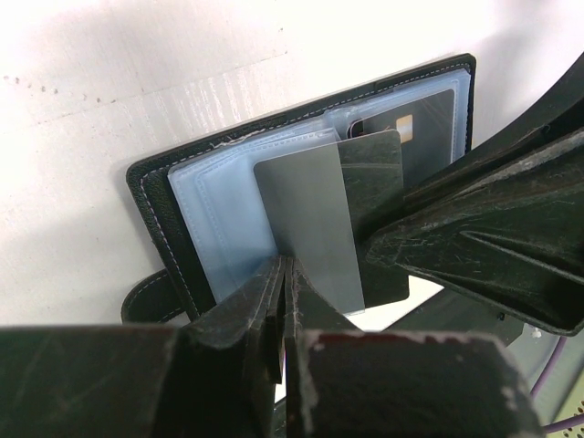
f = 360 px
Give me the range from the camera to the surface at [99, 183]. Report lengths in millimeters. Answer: Close to 111 millimeters.
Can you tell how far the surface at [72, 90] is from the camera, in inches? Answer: It's about 3.9 inches away.
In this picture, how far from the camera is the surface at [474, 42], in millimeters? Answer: The depth is 167 millimeters.
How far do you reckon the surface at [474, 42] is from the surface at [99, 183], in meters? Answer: Just about 0.172 meters.
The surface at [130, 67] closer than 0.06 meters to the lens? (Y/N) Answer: N
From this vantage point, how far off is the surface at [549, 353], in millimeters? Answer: Looks like 432 millimeters.
